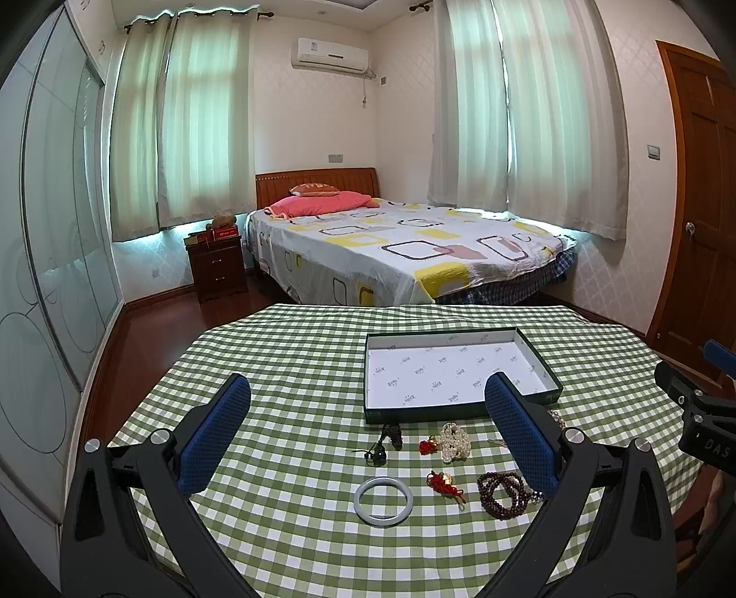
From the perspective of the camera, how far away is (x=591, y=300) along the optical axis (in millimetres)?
1499

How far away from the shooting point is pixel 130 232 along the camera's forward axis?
1.689m

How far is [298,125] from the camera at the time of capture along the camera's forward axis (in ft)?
7.918

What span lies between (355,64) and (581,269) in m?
2.945

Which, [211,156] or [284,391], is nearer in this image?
[284,391]

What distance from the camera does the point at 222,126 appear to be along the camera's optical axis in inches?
75.37

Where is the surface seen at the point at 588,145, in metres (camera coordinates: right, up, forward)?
(1.376, 0.947, 1.176)

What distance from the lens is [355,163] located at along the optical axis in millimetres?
2924

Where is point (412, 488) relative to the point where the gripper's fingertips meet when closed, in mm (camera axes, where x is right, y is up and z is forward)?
(54, -202, 159)

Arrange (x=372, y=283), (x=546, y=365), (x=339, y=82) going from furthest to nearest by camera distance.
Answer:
(x=339, y=82) → (x=372, y=283) → (x=546, y=365)

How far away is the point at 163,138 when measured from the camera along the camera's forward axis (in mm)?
1571

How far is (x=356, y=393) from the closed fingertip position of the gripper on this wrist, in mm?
356

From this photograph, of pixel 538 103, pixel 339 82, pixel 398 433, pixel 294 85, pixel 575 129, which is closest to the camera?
pixel 398 433

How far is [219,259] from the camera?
2.025 meters

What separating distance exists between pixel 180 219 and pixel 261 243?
32.02 inches

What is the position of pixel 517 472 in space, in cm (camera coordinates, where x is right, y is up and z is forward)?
(19.8, -23.4, 28.6)

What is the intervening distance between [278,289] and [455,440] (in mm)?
2110

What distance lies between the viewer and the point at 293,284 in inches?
62.08

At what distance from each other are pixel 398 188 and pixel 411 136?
58.9cm

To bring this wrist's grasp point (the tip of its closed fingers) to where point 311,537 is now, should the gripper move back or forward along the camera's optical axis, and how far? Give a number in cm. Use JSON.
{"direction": "forward", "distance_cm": 9.6}

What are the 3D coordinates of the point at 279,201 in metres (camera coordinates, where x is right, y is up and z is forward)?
(-0.797, 0.855, 2.352)

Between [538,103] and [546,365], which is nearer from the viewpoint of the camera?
[546,365]

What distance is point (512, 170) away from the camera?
5.690 ft

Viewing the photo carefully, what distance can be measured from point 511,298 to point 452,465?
1.020 meters

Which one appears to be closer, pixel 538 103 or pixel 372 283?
pixel 372 283

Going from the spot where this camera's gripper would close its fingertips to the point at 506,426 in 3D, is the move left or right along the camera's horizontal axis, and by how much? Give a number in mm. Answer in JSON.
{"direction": "right", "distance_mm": 51}

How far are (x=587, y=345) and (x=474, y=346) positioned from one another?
304mm
